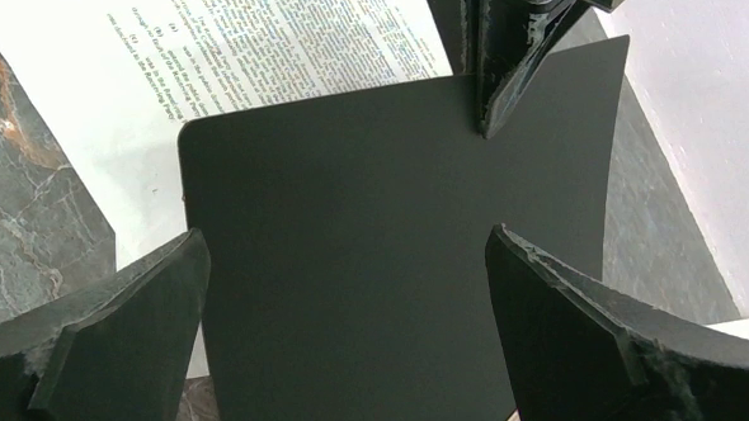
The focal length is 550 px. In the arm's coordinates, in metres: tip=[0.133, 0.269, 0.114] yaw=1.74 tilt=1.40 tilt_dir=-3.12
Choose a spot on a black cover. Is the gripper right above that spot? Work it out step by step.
Black cover: at (352, 188)
Where the gripper would land: (268, 275)
Gap right in the image ≈ 0.021 m
Gap up in the image ≈ 0.031 m
Image right, in the arm's axes = (cos(yaw), sin(yaw)) = (cos(1.74), sin(1.74)) = (-0.168, 0.986)
Image up, in the arm's axes = (-sin(yaw), cos(yaw)) = (-0.986, -0.168)
Move = gap right × image right + gap up × image up = 0.021 × (-0.168, 0.986) + 0.031 × (-0.986, -0.168) = (-0.034, 0.015) m
Target = tip + move = (0.133, 0.269) + (-0.034, 0.015) = (0.099, 0.284) m
Distance to move = √((-0.034)² + 0.015²) = 0.037 m
Lined up (within 0.02 m)? 0.037 ≥ 0.02, so no
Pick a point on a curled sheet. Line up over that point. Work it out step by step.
Curled sheet: at (236, 25)
Where the gripper would land: (268, 275)
Gap right in the image ≈ 0.005 m, ignoring height (the point only appears left of the landing spot because of the viewpoint)
Gap up in the image ≈ 0.150 m
Image right, in the arm's axes = (cos(yaw), sin(yaw)) = (cos(1.74), sin(1.74)) = (-0.168, 0.986)
Image up, in the arm's axes = (-sin(yaw), cos(yaw)) = (-0.986, -0.168)
Move = gap right × image right + gap up × image up = 0.005 × (-0.168, 0.986) + 0.150 × (-0.986, -0.168) = (-0.149, -0.020) m
Target = tip + move = (0.133, 0.269) + (-0.149, -0.020) = (-0.016, 0.249) m
Distance to move = √((-0.149)² + (-0.020)²) = 0.150 m
Already lined up (within 0.02 m)? 0.150 ≥ 0.02, so no
